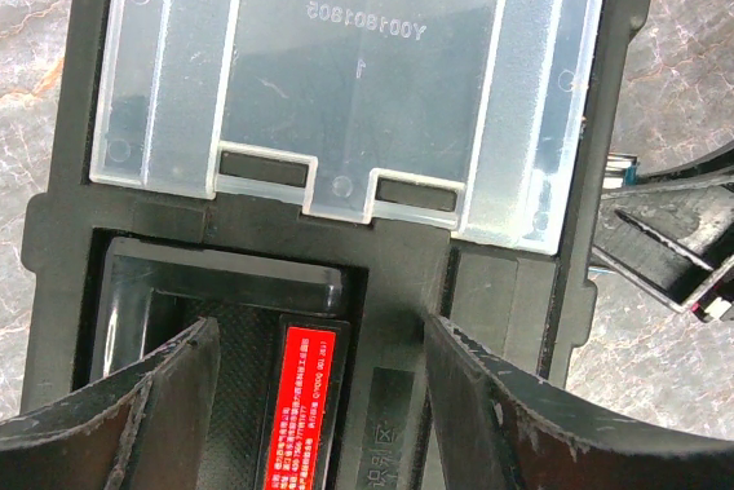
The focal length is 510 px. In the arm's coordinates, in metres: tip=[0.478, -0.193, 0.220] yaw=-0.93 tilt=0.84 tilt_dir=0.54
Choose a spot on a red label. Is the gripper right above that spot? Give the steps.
Red label: at (308, 358)
Where the gripper would land: (321, 333)
Error right in the image ~ -0.004 m
Error up in the image ~ -0.007 m
Image right, in the arm's axes = (cos(yaw), sin(yaw)) = (cos(-0.93), sin(-0.93)) = (0.598, -0.802)
Image up, in the arm's axes = (-sin(yaw), cos(yaw)) = (0.802, 0.598)
Move = error right * image right + error up * image up = -0.004 * (0.598, -0.802) + (-0.007) * (0.802, 0.598) = (-0.008, -0.001) m
New position = tip + move = (0.478, -0.193) + (-0.008, -0.001) = (0.470, -0.194) m
Length of the move = sqrt((-0.008)**2 + (-0.001)**2) = 0.008 m
Lined up (within 0.02 m)? 0.008 < 0.02, so yes
